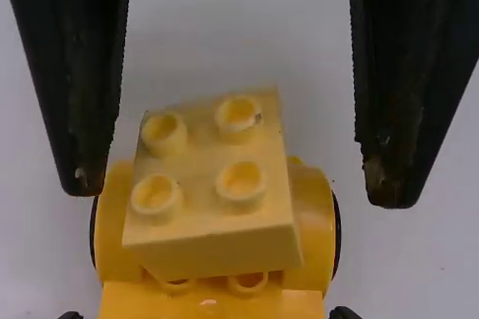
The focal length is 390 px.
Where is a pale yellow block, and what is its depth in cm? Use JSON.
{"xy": [212, 178], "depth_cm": 7.8}
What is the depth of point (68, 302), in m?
0.108
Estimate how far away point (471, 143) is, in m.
0.150
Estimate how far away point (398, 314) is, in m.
0.111
